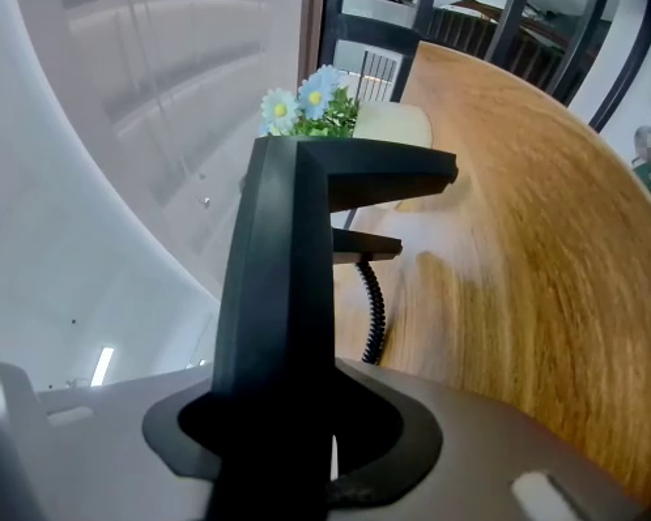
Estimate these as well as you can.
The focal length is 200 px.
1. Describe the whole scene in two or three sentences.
A large black gripper fills the middle of the frame, with a coiled black cable hanging near its jaws. A shiny wood-grain table curves down the right side, and blue and white daisy-like flowers with green leaves sit near the top. The left side is mostly pale, glossy surfaces, and the wide lens bends the view.
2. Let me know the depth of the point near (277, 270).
about 3.0 inches
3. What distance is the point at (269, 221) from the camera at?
about 3.1 inches
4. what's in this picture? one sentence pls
A wrist or gripper camera view of a black gripper with two jaws in front of a wood-grain tabletop, with blue and white flowers behind it.
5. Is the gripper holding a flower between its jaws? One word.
No
